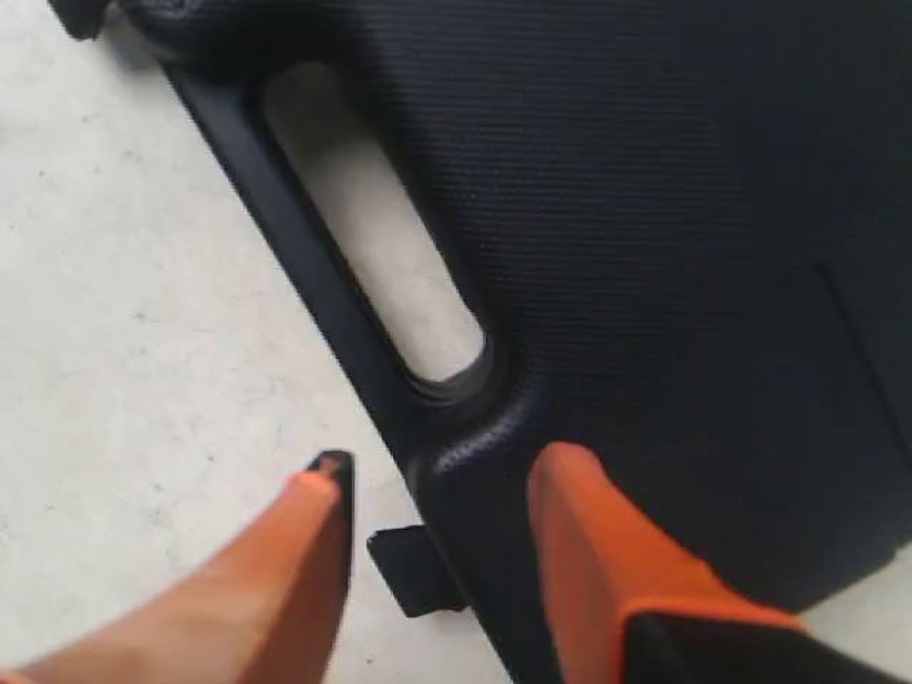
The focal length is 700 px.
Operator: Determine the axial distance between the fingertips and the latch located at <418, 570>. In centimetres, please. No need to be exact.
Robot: The approach-axis offset between the TCP and the latch located at <418, 570> is 6 cm.
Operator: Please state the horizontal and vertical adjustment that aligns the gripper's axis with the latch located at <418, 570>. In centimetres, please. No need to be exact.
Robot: The alignment correction needed for the latch located at <418, 570> in the gripper frame is 1 cm to the left and 7 cm down.
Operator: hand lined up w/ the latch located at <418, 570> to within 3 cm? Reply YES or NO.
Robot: NO.
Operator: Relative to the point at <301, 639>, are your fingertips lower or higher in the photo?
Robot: The fingertips are higher in the photo.
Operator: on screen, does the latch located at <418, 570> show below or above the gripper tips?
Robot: In the photo, the latch located at <418, 570> is below the gripper tips.
